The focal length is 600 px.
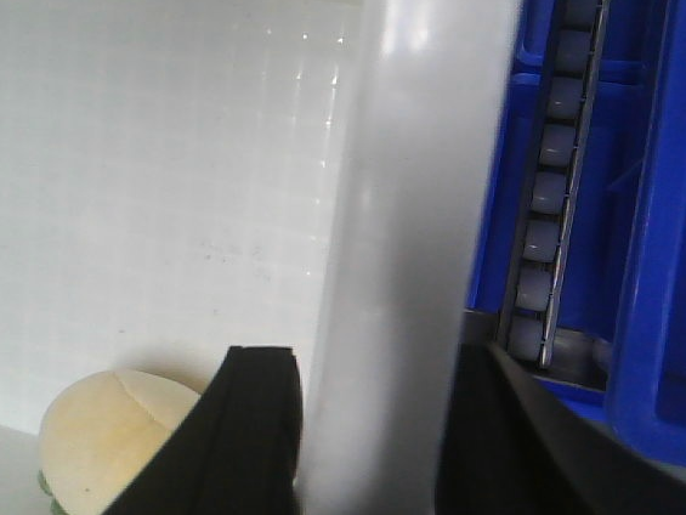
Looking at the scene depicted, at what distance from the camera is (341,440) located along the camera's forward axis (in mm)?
77

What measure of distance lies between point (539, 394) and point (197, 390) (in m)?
0.252

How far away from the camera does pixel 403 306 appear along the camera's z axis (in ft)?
0.246

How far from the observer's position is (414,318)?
0.075m

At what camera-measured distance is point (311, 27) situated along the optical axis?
28.0 cm

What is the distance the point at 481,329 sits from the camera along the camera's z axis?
0.446 metres

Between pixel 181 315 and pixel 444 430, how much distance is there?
0.814 ft

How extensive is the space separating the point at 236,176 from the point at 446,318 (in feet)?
0.793

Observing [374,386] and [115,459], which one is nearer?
[374,386]

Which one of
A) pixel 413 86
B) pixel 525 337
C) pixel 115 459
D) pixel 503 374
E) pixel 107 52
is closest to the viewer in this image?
pixel 413 86

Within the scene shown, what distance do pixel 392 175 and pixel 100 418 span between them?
234 millimetres

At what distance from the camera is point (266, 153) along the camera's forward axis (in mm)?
296

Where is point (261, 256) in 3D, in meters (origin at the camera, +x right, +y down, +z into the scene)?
(-0.041, 0.000, 0.305)

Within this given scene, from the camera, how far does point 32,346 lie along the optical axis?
0.338 metres

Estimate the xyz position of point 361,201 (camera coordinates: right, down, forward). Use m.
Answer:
(0.002, -0.007, 0.075)

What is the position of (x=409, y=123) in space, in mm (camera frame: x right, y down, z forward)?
(8, -16, 72)

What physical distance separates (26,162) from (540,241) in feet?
1.100

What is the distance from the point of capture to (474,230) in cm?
7.3

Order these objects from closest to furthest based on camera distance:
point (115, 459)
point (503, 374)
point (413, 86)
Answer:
point (413, 86) < point (503, 374) < point (115, 459)

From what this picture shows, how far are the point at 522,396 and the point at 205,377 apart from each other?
9.76 inches

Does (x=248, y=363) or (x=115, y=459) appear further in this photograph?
(x=115, y=459)

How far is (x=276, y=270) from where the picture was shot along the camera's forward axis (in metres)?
0.304

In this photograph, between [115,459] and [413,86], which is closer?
[413,86]
